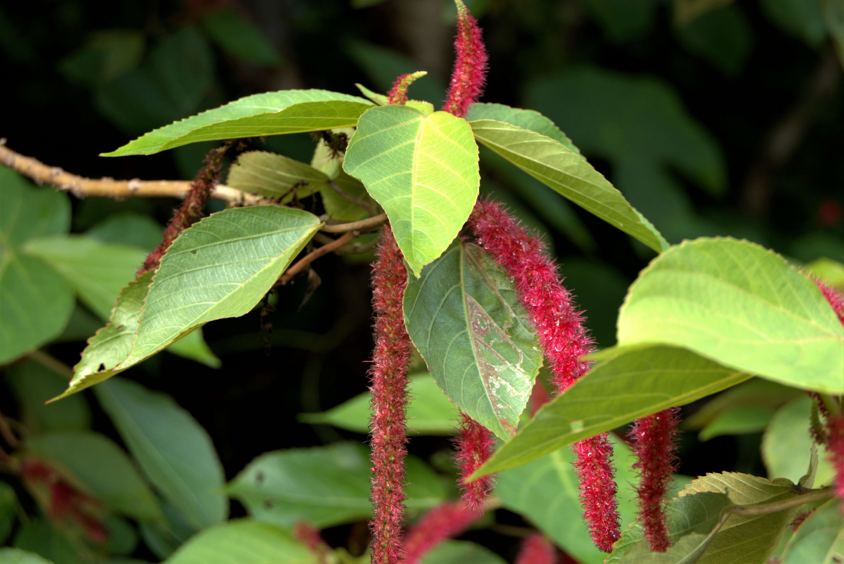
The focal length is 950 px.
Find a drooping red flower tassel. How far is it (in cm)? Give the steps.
Position in the image: (554, 348)
Edge pixels: (499, 203), (618, 538)
Apparent size = sqrt((618 - 499)^2 + (538 - 203)^2) = 356 px
Physical size ≈ 20.2 cm
Depth = focal length * physical size / apparent size = 950 * 20.2 / 356 = 53.9 cm
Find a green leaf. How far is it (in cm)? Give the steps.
Position in the image: (254, 120)
Edge pixels: (102, 155), (365, 99)
Apparent size = sqrt((365 - 102)^2 + (155 - 99)^2) = 269 px
Physical size ≈ 16.1 cm
Depth = focal length * physical size / apparent size = 950 * 16.1 / 269 = 56.9 cm
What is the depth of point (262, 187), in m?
0.693
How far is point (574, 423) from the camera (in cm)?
47.6
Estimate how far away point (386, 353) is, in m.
0.547
